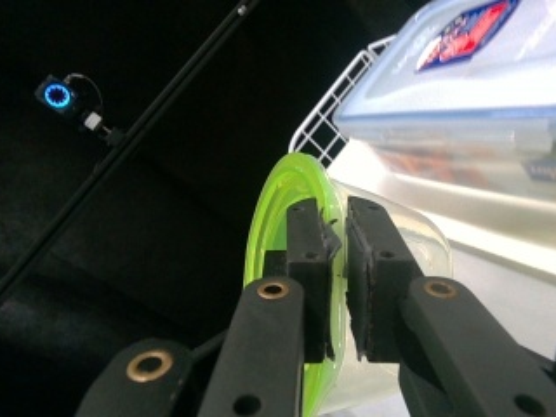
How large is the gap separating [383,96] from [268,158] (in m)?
1.092

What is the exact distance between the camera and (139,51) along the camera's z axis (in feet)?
3.543

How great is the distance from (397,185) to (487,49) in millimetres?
123

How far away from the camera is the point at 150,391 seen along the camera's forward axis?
0.174 feet

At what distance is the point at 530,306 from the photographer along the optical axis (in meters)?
0.167

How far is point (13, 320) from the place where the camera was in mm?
1097

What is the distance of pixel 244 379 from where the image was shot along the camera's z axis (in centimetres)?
5.3

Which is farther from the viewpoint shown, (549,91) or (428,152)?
(428,152)

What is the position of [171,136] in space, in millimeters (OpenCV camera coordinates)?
(-326, -221, 1177)

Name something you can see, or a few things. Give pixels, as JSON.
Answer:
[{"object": "clear box lid", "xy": [530, 79]}]

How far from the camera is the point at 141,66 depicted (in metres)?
1.089

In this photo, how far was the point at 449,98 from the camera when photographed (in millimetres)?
175

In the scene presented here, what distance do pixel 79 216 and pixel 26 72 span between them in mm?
403

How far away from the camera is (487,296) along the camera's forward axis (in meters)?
0.187

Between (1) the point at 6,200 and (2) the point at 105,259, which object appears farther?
(2) the point at 105,259

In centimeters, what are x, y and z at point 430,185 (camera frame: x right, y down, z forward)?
(10.3, -1.6, 24.9)

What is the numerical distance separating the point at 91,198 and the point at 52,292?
11.88 inches

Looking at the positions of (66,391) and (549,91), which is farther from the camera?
(66,391)
